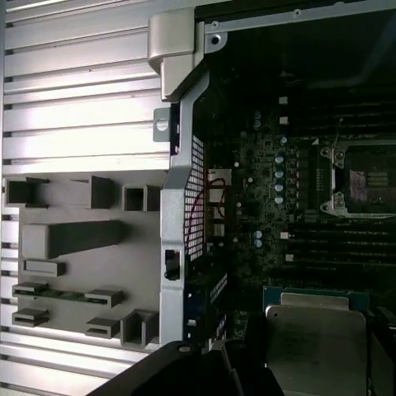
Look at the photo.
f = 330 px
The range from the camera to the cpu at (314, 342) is 6 inches.
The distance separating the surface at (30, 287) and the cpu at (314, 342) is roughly 14 inches.
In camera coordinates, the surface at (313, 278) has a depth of 13 inches.
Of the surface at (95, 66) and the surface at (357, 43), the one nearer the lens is the surface at (357, 43).
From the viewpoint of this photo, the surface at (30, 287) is 16 inches away.
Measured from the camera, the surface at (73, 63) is 16 inches away.
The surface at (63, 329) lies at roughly 16 inches from the camera.
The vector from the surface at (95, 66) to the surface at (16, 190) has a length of 7 inches.
